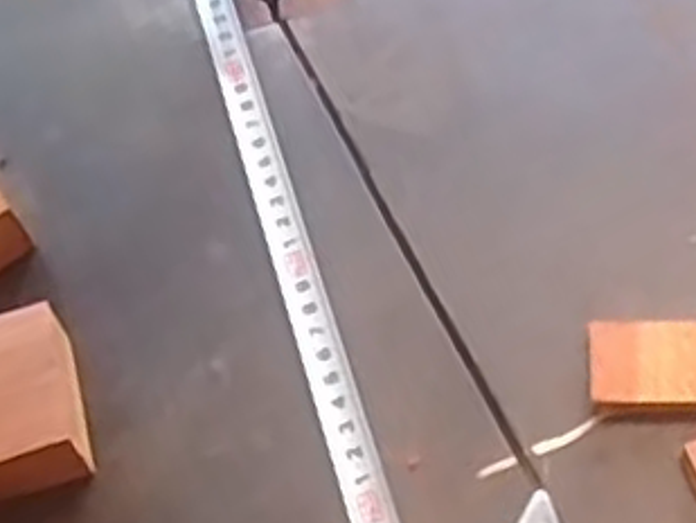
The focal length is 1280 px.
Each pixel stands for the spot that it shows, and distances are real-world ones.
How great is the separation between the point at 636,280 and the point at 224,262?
0.15 metres

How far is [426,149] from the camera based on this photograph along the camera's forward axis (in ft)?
1.64

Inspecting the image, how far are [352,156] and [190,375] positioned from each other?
10.8 centimetres

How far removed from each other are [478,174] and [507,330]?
2.73 inches

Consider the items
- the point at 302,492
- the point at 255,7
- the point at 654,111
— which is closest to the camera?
the point at 302,492

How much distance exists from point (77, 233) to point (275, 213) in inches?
2.99

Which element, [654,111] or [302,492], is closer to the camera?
[302,492]

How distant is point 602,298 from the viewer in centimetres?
45.5

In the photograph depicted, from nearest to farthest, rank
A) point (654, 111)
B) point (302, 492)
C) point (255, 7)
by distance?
point (302, 492) < point (654, 111) < point (255, 7)

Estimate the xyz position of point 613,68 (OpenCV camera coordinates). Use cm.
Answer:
(10.8, -7.8, 51.1)

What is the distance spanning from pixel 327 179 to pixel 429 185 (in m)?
0.04

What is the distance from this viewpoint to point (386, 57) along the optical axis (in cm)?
52.7

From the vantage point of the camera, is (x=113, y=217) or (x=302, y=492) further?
(x=113, y=217)

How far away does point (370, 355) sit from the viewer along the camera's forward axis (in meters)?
0.46

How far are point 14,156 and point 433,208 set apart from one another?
17.1cm

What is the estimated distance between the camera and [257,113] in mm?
521

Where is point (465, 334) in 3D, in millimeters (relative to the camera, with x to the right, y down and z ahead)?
(42, 26, 455)

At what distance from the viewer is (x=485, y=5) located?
53.5 cm

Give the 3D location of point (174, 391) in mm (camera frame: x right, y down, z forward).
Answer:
(-60, 45, 458)

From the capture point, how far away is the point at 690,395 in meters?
0.42

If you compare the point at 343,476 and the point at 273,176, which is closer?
the point at 343,476

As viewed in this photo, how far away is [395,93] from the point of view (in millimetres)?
516

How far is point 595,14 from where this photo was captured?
1.729ft
